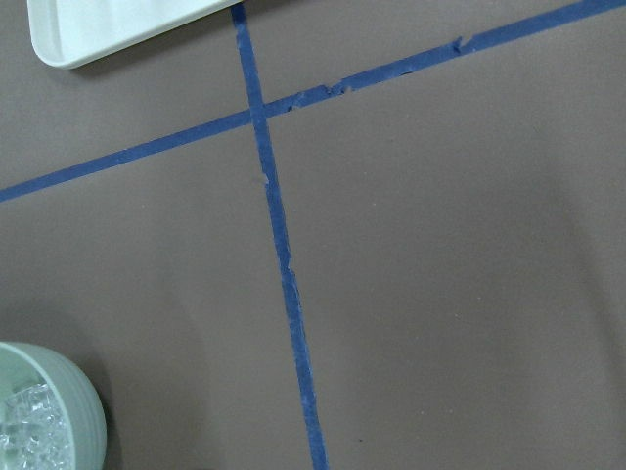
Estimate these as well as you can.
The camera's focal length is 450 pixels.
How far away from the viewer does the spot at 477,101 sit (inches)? 10.2 in
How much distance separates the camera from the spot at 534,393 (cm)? 24.3 cm
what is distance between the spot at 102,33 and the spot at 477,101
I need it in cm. 27.5 cm
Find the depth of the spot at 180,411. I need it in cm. 30.5 cm
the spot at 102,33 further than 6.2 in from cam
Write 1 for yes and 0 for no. 1
